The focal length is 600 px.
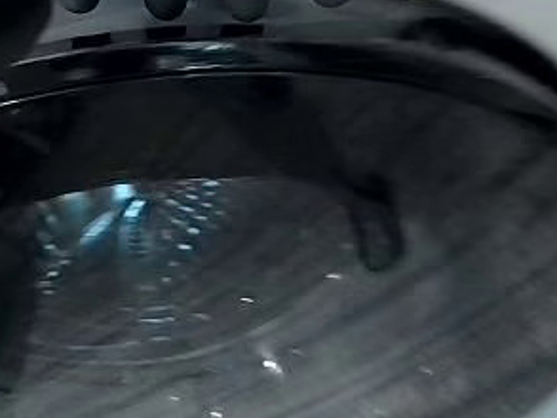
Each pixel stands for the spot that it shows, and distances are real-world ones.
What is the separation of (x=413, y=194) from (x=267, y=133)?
2.30 inches

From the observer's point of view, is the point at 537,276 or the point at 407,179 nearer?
the point at 407,179

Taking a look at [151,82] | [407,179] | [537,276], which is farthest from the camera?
[537,276]

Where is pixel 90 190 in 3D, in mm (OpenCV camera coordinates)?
(-57, -5, 177)

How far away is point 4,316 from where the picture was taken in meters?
0.21

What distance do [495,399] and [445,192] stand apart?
0.545ft

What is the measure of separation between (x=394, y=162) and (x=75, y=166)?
0.10m

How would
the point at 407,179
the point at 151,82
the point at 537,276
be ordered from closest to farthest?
the point at 151,82 → the point at 407,179 → the point at 537,276

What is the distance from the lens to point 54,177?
17.1cm

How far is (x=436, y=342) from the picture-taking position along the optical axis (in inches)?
10.88

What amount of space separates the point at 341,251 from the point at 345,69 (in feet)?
0.25

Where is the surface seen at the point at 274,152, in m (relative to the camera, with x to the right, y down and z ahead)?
(-0.001, -0.017, 0.179)

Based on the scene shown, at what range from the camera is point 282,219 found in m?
0.20

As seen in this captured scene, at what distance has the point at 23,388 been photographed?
0.25 meters

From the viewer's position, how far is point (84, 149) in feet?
0.54

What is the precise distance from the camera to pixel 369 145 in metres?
0.18

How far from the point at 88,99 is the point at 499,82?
0.387 feet

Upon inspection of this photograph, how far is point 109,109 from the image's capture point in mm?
157

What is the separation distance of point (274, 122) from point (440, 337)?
5.77 inches

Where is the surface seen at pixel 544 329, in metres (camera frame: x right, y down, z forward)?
(0.112, 0.050, 0.281)

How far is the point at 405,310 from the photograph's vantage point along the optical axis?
25.4 cm

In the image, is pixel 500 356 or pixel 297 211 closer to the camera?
pixel 297 211
